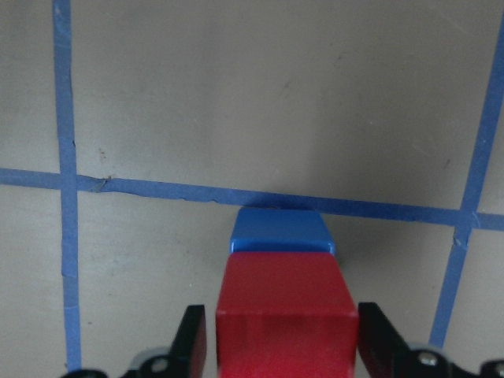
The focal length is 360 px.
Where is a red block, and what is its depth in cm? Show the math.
Pixel: (287, 316)
Opposite edges: (216, 315), (357, 315)
Size in the image = 357 − 216 = 141 px
Physical size ≈ 4.9 cm
Depth = focal length × physical size ÷ size in the image = 360 × 4.9 ÷ 141 = 12.5 cm
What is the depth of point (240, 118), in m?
0.20
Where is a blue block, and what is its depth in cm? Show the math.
Pixel: (263, 230)
Opposite edges: (233, 230), (328, 232)
Size in the image = √((328 − 233)² + (232 − 230)²) = 95 px
Physical size ≈ 4.8 cm
Depth = focal length × physical size ÷ size in the image = 360 × 4.8 ÷ 95 = 18.2 cm
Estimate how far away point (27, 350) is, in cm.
24.5
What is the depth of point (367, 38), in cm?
19.3
